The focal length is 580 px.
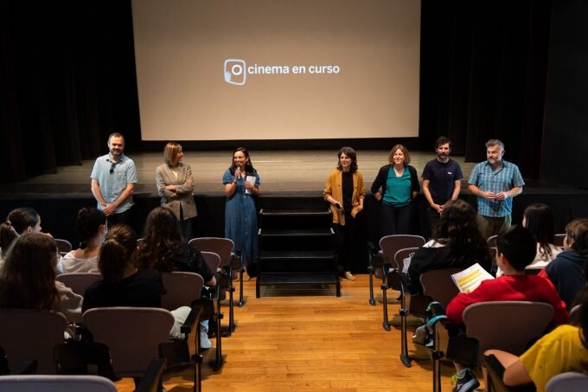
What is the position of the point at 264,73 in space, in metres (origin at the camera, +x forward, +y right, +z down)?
(10.03, -0.52, -2.11)

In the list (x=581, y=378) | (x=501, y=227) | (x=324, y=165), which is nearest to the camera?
(x=581, y=378)

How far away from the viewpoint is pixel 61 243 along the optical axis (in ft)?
15.8

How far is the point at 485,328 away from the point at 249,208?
370 centimetres

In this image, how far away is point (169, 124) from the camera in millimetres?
10281

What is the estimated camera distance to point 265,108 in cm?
1012

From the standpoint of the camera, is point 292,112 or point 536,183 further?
point 292,112

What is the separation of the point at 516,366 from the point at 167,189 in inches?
172

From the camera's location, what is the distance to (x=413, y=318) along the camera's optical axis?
5004 millimetres

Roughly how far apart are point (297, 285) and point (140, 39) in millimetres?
5938

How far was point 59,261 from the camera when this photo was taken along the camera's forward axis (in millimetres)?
3781

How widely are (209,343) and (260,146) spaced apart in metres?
7.46

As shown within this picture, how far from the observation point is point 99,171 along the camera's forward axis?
5.85 m

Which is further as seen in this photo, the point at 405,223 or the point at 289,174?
the point at 289,174

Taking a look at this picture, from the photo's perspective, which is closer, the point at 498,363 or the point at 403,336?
the point at 498,363

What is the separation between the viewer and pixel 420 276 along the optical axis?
359 centimetres

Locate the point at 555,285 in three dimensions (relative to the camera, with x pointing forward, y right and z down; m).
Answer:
(2.99, 1.35, 0.46)

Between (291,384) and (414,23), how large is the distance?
7.77 m

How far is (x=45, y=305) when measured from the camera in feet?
9.05

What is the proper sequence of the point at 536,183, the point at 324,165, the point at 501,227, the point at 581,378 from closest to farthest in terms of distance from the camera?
1. the point at 581,378
2. the point at 501,227
3. the point at 536,183
4. the point at 324,165

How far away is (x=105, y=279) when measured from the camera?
9.71ft

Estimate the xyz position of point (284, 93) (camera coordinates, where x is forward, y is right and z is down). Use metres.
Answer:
(10.09, -0.17, -1.79)

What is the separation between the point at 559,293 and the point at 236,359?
224cm
